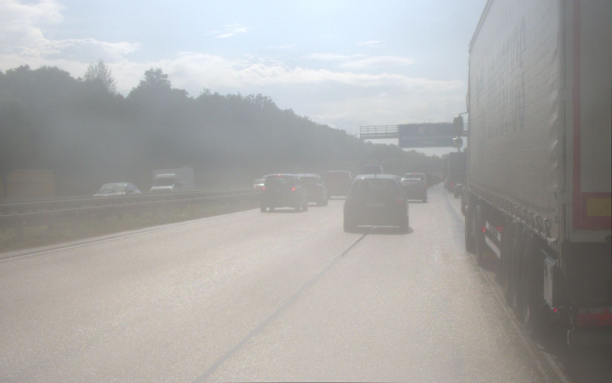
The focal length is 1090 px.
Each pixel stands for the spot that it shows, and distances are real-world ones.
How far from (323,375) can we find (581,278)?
220cm

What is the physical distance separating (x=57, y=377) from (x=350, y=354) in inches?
98.0

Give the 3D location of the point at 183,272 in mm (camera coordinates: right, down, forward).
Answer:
(-1867, 1301, 16899)

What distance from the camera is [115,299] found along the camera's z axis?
44.4 feet

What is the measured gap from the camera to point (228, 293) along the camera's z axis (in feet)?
46.2

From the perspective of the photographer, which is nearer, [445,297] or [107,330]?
[107,330]

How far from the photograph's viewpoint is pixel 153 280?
1579 cm

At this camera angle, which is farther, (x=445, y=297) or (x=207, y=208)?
(x=207, y=208)

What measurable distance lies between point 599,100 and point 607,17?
1.93 ft

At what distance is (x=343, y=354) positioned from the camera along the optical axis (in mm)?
9222

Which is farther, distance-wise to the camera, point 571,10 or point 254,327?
point 254,327

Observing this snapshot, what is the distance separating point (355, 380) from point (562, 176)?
2.19 meters

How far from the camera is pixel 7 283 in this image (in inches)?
595

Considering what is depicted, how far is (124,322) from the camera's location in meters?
11.4

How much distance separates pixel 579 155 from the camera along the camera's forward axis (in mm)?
7295

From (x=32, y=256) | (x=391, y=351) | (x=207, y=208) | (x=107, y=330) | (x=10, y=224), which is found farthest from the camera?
(x=207, y=208)

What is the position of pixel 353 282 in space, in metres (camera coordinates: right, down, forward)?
(0.69, 1.31, 15.20)

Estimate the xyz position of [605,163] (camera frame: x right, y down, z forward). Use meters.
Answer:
(1.99, -0.15, 7.20)

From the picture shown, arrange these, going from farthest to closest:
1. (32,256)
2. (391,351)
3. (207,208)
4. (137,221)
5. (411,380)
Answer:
1. (207,208)
2. (137,221)
3. (32,256)
4. (391,351)
5. (411,380)

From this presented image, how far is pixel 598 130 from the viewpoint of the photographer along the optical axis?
704 centimetres

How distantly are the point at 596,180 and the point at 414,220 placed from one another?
22230 millimetres

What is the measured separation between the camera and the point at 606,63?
7.22 metres

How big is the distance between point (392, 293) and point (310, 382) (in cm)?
578
